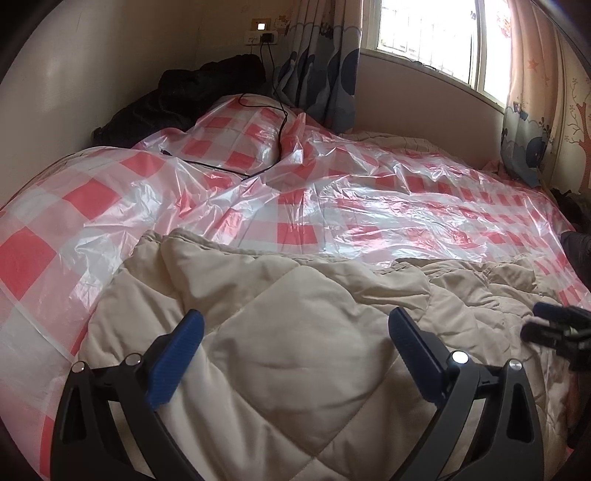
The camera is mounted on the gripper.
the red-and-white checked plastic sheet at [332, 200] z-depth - 425 mm
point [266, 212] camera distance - 367 mm
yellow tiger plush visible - no
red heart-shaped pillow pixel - red heart-shaped pillow not found
